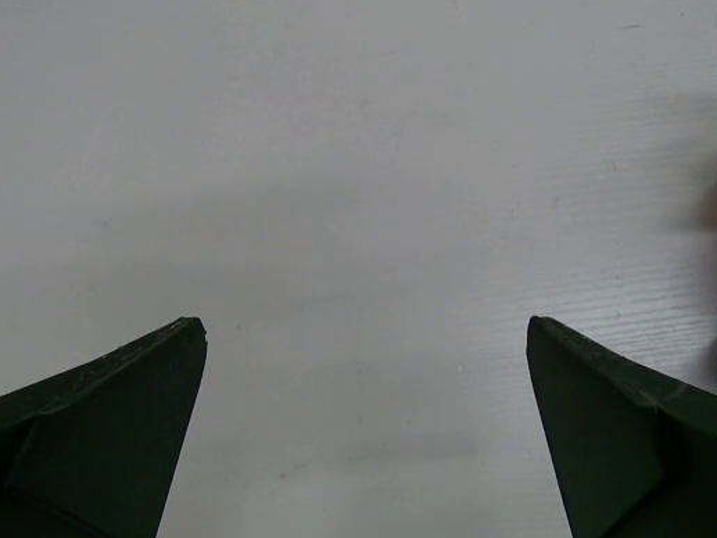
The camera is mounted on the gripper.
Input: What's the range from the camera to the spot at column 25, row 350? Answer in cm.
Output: Maybe 27.9 cm.
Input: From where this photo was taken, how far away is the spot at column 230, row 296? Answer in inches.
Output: Around 10.6 in.
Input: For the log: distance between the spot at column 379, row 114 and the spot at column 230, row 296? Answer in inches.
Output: My estimate is 4.9 in.
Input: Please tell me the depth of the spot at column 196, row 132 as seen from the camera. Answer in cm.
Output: Maybe 31.0 cm.
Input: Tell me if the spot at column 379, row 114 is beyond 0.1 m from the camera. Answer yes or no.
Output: yes
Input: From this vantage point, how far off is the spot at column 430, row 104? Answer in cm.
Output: It's about 29.1 cm away.
